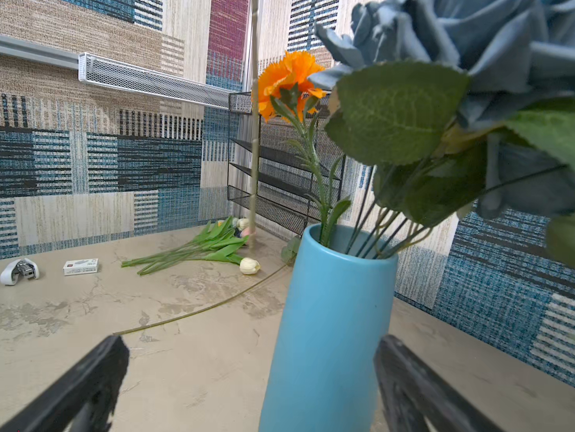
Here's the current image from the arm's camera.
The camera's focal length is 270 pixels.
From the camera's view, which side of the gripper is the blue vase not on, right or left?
Left
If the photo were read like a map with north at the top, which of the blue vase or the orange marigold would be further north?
The orange marigold
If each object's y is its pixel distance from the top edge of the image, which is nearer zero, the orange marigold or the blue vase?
The orange marigold
